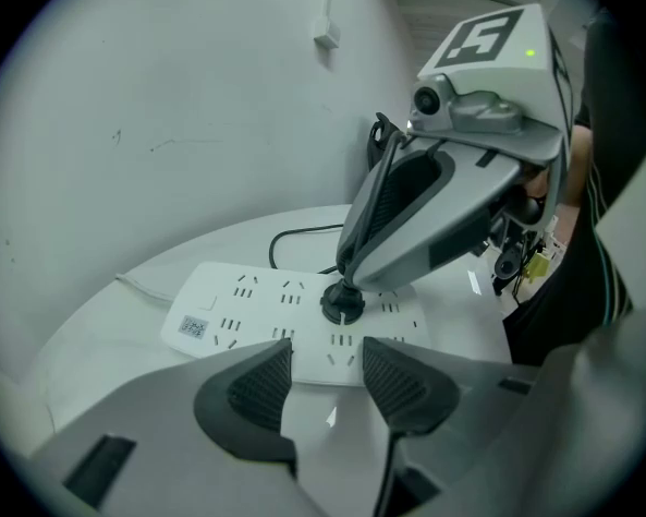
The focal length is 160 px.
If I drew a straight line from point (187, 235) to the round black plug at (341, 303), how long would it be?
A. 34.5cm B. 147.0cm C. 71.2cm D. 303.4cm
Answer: A.
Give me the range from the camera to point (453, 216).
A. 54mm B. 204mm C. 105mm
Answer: A.
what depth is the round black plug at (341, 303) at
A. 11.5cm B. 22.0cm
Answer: A.
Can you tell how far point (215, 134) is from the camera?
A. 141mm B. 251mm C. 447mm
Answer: B.
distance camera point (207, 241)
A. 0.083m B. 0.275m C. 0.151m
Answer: B.
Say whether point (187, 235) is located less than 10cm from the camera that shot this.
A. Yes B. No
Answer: B.
